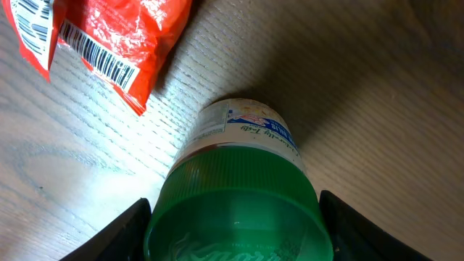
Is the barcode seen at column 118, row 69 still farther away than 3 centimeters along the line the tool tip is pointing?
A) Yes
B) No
A)
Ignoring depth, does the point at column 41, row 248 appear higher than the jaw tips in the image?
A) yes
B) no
B)
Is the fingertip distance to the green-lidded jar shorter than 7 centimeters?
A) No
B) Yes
B)
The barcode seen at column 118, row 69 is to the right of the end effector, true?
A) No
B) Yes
A)
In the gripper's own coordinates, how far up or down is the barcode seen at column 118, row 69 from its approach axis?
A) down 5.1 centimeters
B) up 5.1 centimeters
B)
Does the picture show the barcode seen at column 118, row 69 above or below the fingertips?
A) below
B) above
B)
